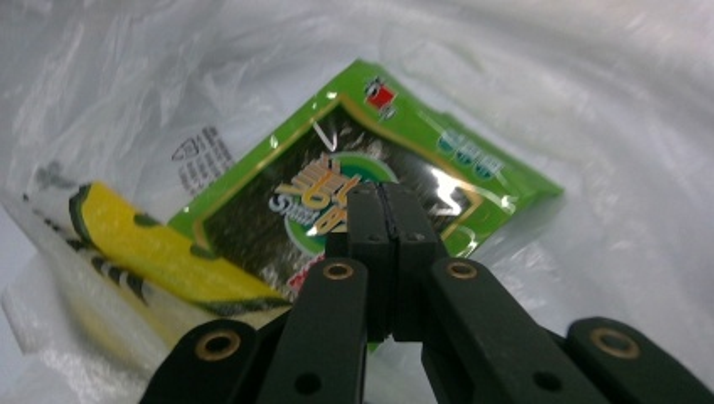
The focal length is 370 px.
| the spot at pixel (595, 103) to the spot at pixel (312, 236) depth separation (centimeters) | 2.4 |
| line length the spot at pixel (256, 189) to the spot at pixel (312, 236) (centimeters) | 3.7 |
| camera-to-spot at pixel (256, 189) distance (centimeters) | 16.8 |
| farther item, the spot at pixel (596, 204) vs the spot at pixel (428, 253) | spot at pixel (596, 204) |
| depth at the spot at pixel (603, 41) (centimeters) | 19.3 |
